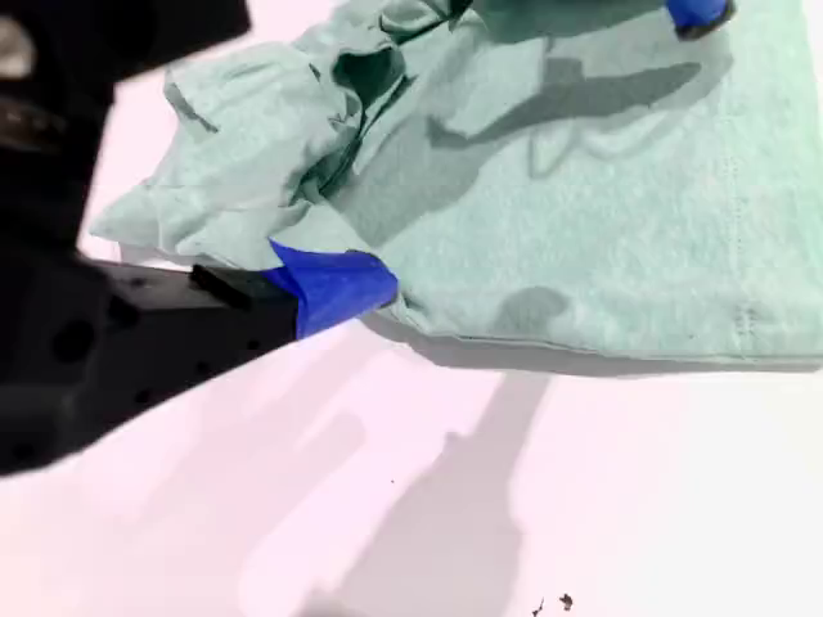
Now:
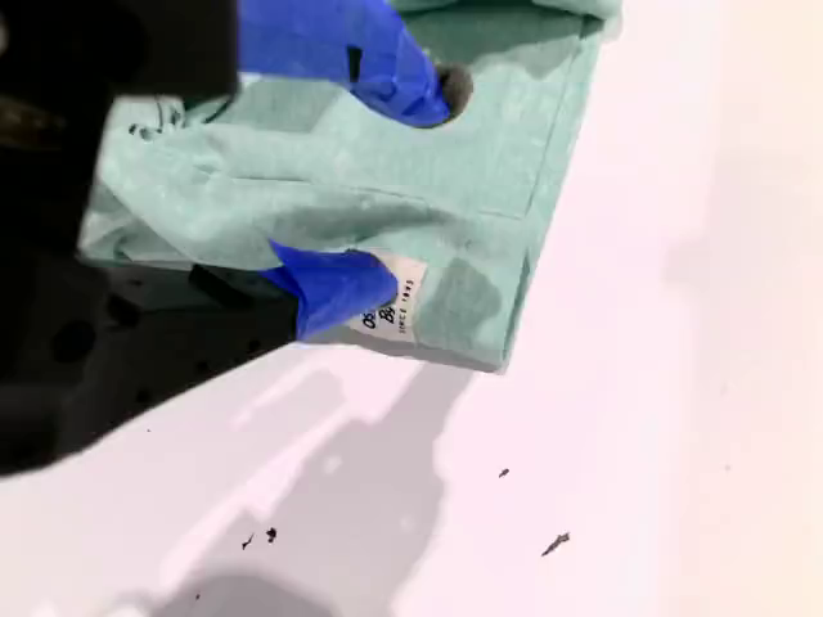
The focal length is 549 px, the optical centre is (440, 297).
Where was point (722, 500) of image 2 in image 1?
out of view
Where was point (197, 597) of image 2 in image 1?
out of view
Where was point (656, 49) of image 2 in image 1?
out of view
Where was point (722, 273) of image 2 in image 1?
out of view
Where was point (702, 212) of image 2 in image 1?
out of view
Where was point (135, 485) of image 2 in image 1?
[380, 553]
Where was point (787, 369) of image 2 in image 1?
out of view
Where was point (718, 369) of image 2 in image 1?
out of view
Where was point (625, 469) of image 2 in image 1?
out of view
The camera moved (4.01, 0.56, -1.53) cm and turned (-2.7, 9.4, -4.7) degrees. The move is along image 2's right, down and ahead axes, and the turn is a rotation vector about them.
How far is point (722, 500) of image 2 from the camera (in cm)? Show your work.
Match in image 1: out of view, so can't triangulate
Estimated depth ~ 12.0 cm
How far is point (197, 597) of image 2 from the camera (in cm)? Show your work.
Match in image 1: out of view, so can't triangulate
Estimated depth ~ 13.9 cm
